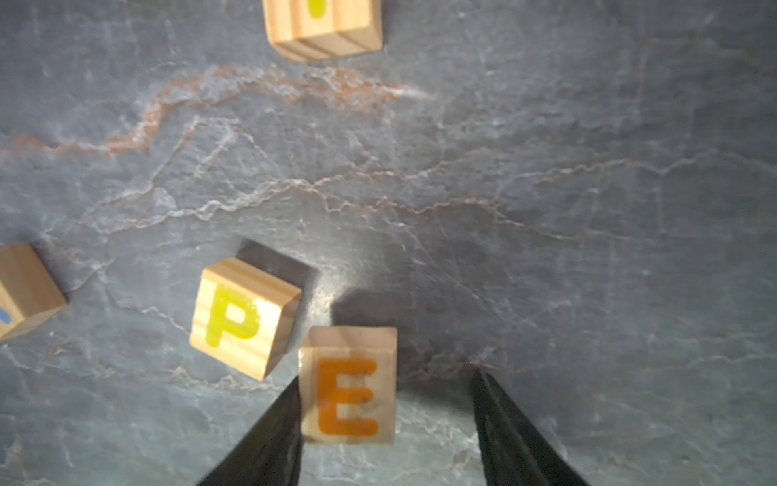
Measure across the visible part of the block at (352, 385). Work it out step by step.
Real size ≈ 2.9 cm
Edge pixels: (299, 384), (396, 386)
Apparent size = √((396 - 299)² + (386 - 384)²) = 97 px
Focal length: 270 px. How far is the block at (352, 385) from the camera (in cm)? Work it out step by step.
Depth = focal length × real size / apparent size = 270 × 2.9 / 97 = 8.1 cm
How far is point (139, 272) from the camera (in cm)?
11.1
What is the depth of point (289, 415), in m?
0.08
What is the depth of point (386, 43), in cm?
8.1
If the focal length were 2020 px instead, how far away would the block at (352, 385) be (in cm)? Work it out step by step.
Depth = focal length × real size / apparent size = 2020 × 2.9 / 97 = 60.4 cm
